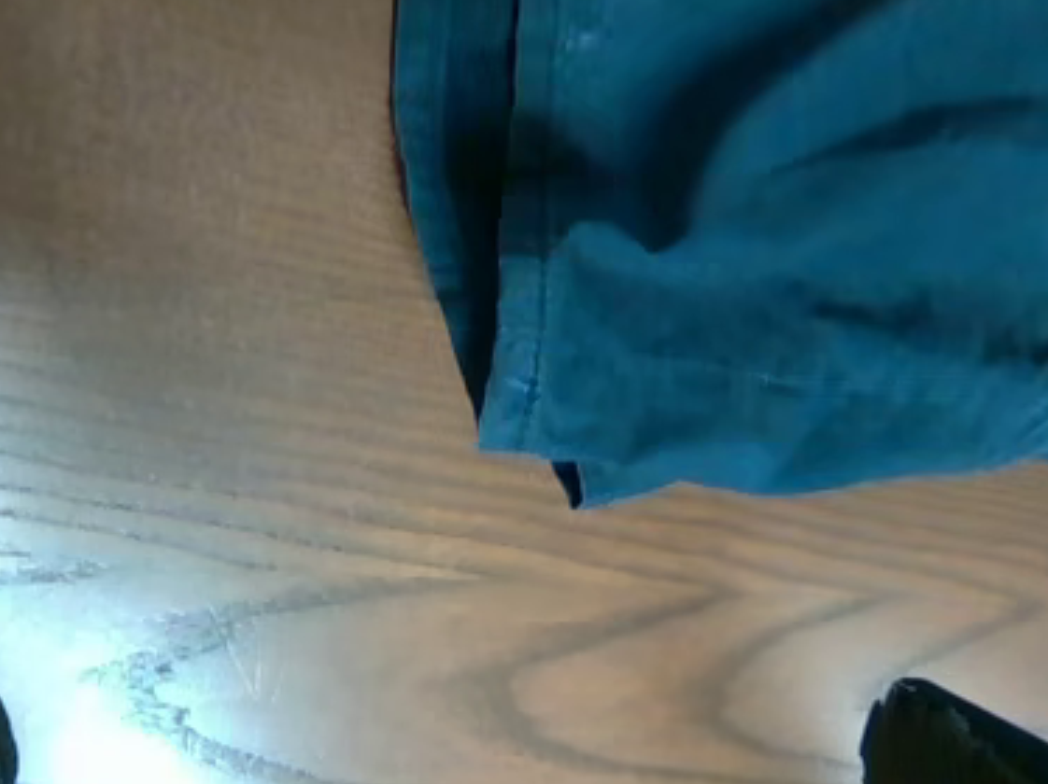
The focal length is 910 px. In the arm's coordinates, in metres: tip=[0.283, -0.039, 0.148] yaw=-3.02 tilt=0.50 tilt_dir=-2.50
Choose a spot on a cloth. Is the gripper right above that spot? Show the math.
Cloth: at (867, 161)
Where the gripper would land: (172, 415)
Offset right in the picture ≈ 0.225 m
Offset up in the picture ≈ 0.071 m
Picture right, in the arm's axes = (cos(yaw), sin(yaw)) = (cos(-3.02), sin(-3.02)) = (-0.993, -0.121)
Picture up, in the arm's axes = (-sin(yaw), cos(yaw)) = (0.121, -0.993)
Move = offset right × picture right + offset up × picture up = 0.225 × (-0.993, -0.121) + 0.071 × (0.121, -0.993) = (-0.215, -0.098) m
Target = tip + move = (0.283, -0.039) + (-0.215, -0.098) = (0.068, -0.137) m
Length of the move = √((-0.215)² + (-0.098)²) = 0.236 m
Lined up (within 0.02 m)? 0.236 ≥ 0.02, so no
